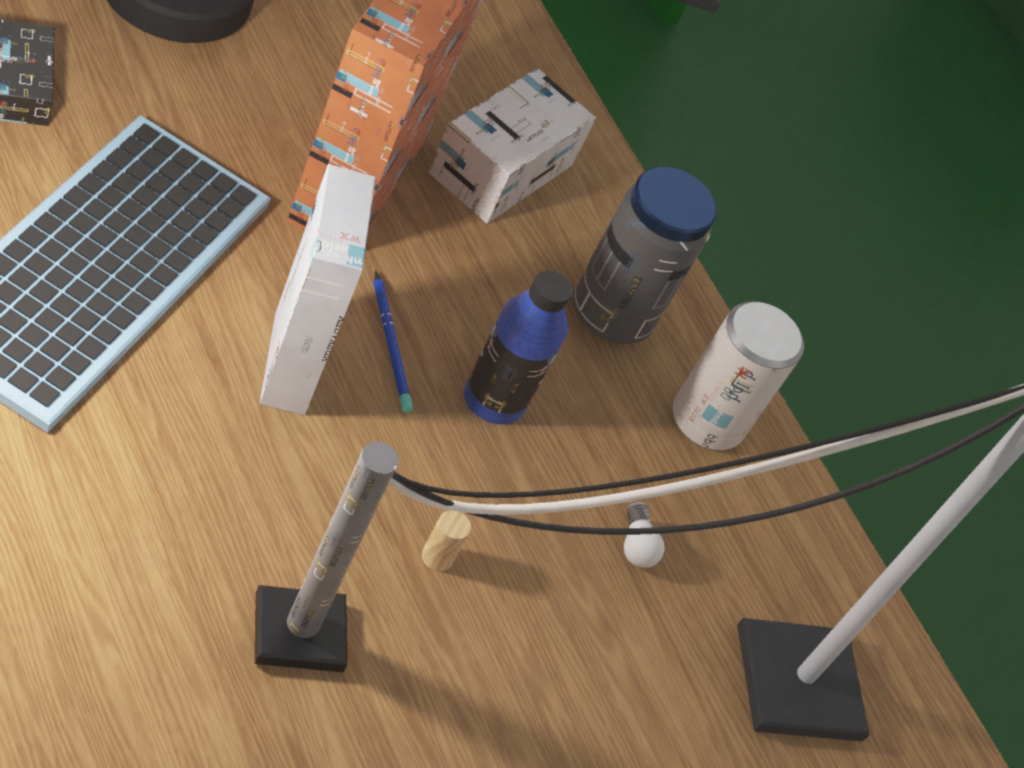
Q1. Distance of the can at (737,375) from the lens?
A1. 1.49 m

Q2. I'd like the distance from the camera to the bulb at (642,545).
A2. 1.45 m

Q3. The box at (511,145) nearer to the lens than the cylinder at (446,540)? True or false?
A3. false

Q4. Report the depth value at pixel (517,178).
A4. 1.61 m

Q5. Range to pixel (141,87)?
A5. 1.61 m

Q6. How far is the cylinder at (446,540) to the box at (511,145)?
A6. 0.40 m

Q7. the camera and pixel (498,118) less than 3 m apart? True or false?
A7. true

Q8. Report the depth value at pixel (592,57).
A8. 3.25 m

